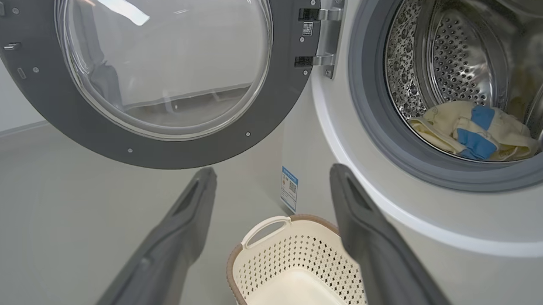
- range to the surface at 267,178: 90.8cm
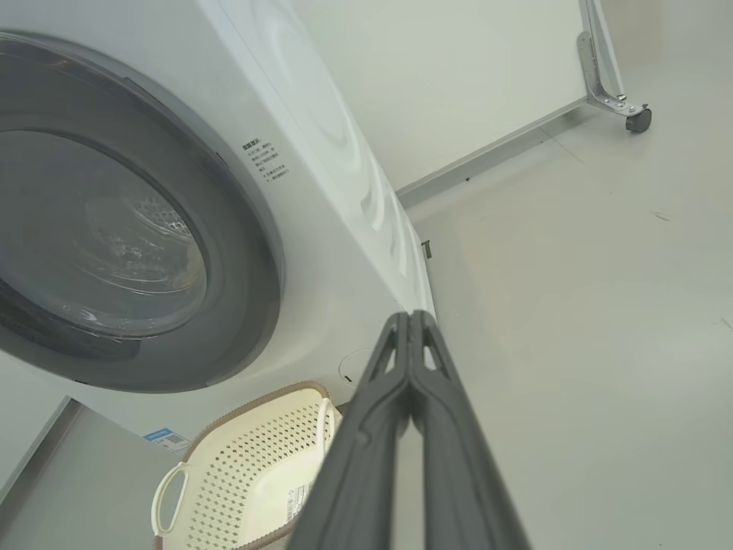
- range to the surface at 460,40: 91.1cm
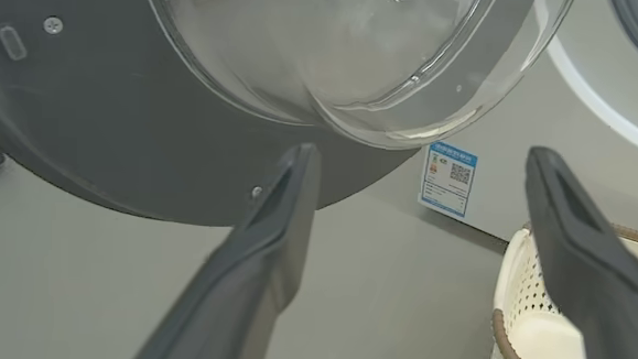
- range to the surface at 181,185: 33.3cm
